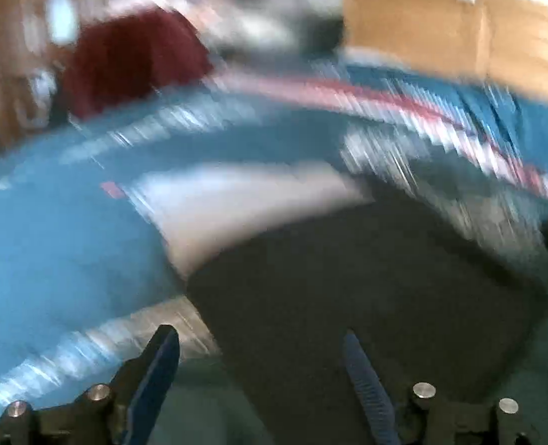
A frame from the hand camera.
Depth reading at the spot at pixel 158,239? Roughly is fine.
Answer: about 27cm
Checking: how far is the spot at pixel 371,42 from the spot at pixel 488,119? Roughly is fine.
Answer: about 93cm
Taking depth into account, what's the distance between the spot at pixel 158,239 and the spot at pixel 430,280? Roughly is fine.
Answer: about 24cm
